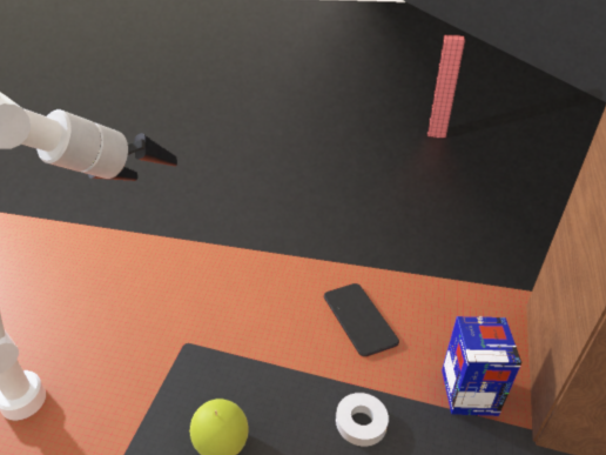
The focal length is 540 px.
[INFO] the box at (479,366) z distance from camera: 72 cm
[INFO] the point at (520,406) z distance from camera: 81 cm
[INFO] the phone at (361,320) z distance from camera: 92 cm
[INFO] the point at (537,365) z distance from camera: 82 cm
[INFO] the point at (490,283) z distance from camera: 215 cm
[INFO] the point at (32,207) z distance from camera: 252 cm
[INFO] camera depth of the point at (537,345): 84 cm
